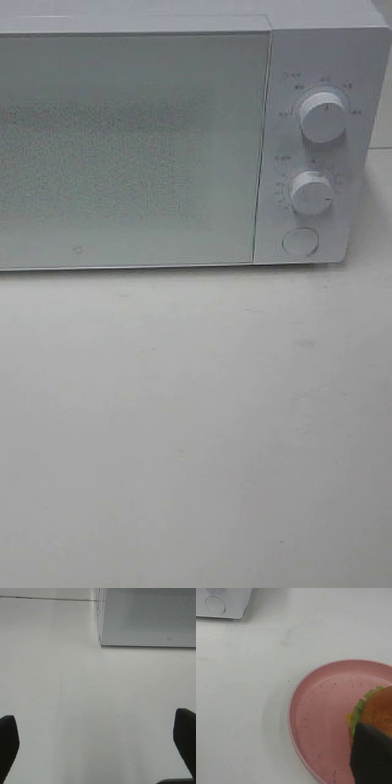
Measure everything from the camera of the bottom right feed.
Q1. What is the remaining forward travel for the fingers to reach the pink plate at column 323, row 710? Tell me briefly.
A1. Roughly 10.1 in ahead of the tips.

Q2. Left or right of the gripper: the pink plate at column 323, row 710? Tell me briefly.
A2. The pink plate at column 323, row 710? right.

